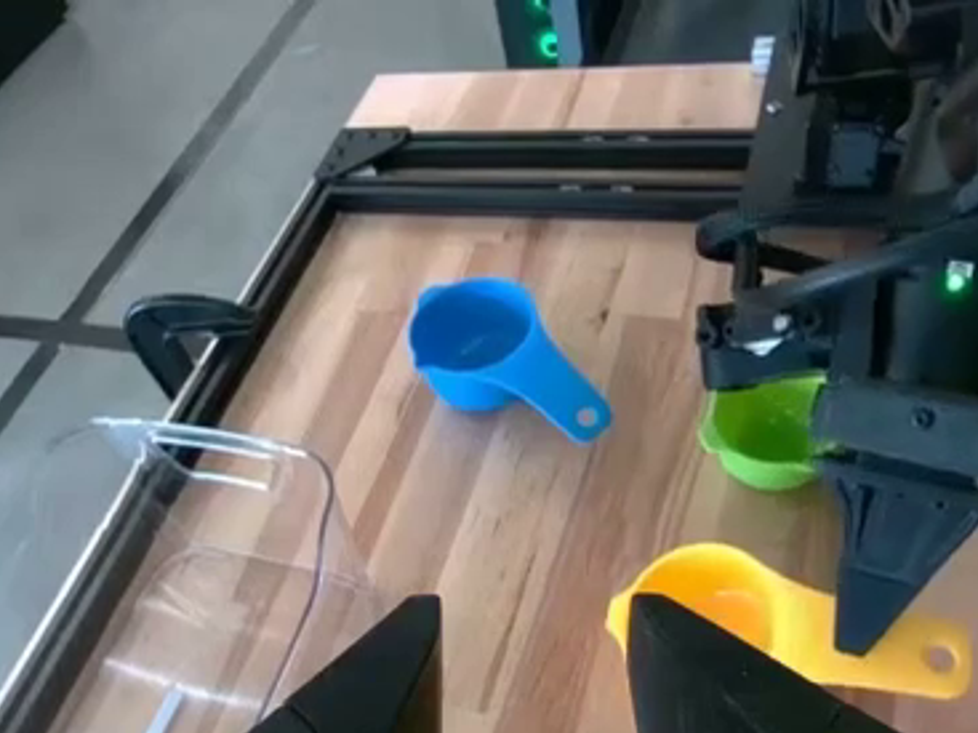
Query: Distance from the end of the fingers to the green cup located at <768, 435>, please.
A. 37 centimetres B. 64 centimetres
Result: A. 37 centimetres
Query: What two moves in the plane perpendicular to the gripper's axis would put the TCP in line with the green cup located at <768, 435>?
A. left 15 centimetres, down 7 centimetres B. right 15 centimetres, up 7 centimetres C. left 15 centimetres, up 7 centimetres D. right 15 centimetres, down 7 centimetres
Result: D. right 15 centimetres, down 7 centimetres
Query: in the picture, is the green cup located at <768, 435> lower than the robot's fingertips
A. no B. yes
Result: A. no
